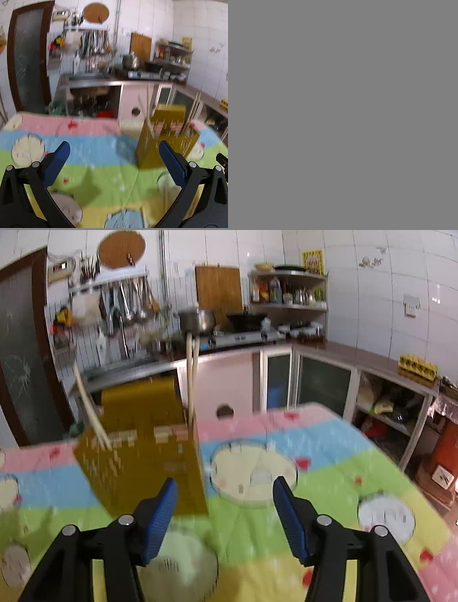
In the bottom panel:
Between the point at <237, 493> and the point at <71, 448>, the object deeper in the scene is the point at <71, 448>.
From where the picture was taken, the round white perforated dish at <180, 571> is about 181 mm away.
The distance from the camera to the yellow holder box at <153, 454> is 205 mm.
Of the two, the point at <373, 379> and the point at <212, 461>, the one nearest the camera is the point at <212, 461>.
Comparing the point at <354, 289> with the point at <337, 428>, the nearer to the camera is the point at <337, 428>.
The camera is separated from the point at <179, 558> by 196 mm.
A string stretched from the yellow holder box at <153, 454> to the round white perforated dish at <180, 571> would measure 141 mm.
